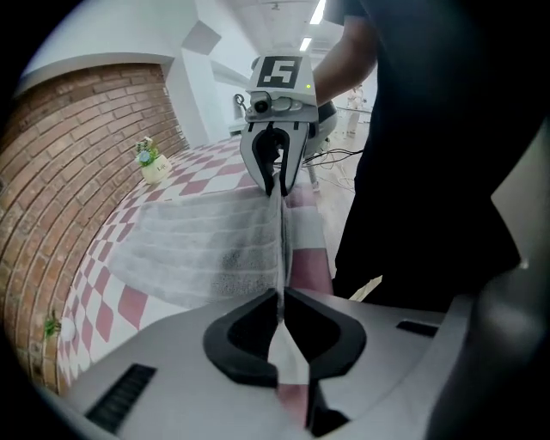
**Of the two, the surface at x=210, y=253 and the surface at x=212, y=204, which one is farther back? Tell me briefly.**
The surface at x=212, y=204.

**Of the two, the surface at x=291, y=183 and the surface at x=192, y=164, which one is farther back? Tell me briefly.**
The surface at x=192, y=164.

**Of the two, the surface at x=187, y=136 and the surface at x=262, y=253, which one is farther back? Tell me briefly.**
The surface at x=187, y=136.

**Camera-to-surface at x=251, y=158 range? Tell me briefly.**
Maybe 166 mm.

